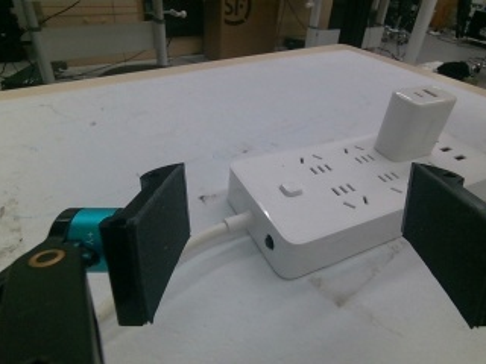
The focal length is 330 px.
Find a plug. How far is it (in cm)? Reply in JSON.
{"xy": [419, 105], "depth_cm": 22.9}
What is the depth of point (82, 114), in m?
0.328
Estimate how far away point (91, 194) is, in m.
0.232
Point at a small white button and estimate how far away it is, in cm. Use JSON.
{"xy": [290, 188], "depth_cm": 20.8}
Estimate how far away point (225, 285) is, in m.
0.183
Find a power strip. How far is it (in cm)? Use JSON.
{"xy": [322, 193], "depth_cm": 21.3}
